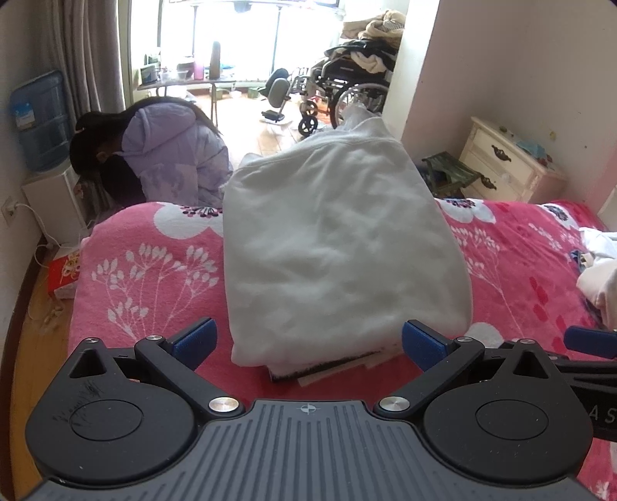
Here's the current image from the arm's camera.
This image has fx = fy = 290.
- Where along the depth axis is point (272, 70), counting from the camera? Round it. Don't use digits.
- Two hundred twenty-eight centimetres
- what is distance between point (272, 70) and point (333, 113)
Round it. Don't use digits.
- One hundred eleven centimetres
- Kindly provide the distance between point (530, 212) and point (344, 22). Round it. Don't use digits.
- One hundred sixty-three centimetres
